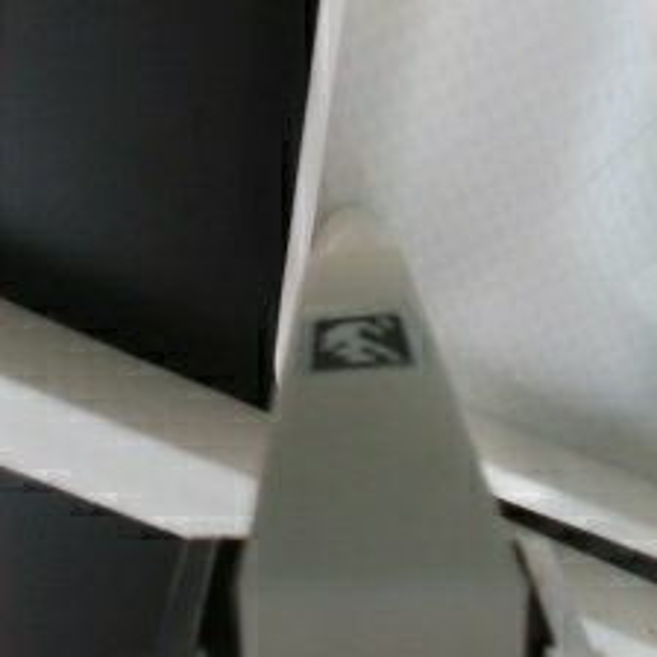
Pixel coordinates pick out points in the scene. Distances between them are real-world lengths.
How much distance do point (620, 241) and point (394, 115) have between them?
0.095 metres

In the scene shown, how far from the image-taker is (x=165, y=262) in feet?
0.595

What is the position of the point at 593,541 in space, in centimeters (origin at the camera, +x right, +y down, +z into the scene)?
(11.8, 5.6, 21.1)

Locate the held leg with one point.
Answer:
(362,441)

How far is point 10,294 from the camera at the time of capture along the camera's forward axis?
7.16 inches

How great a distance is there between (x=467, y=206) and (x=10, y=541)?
212mm

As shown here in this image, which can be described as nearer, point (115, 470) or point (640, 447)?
point (115, 470)

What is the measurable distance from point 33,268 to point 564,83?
0.205 meters

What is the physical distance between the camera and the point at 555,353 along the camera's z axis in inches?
7.63

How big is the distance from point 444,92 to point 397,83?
0.017m

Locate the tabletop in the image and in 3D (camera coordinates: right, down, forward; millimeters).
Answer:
(500, 177), at (64, -31, 177)

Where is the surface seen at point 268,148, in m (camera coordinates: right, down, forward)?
(-0.024, -0.037, 0.173)

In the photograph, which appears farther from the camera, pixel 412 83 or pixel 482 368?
pixel 482 368

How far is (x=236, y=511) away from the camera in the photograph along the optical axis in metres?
0.169

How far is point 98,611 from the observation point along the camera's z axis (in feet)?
0.702

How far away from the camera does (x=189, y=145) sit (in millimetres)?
172

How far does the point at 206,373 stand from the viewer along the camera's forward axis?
0.629 ft

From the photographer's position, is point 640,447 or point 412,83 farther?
point 640,447

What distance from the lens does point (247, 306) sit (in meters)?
0.186
